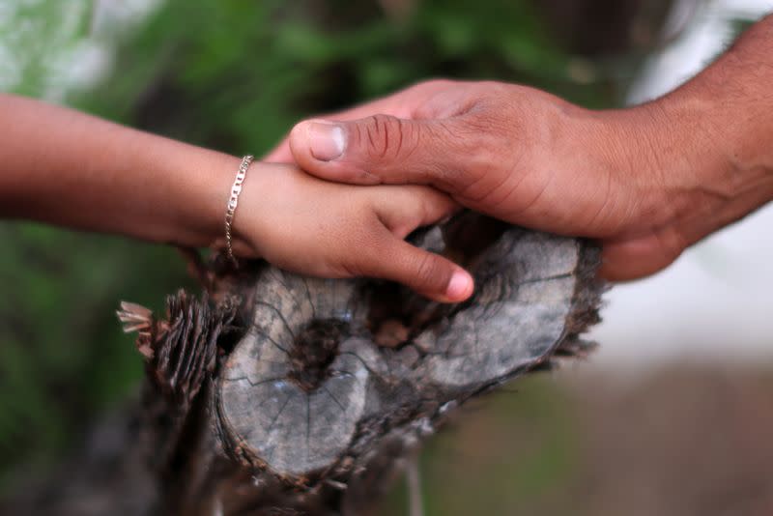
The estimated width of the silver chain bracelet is 0.4 cm.
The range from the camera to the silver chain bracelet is 45.3 cm.
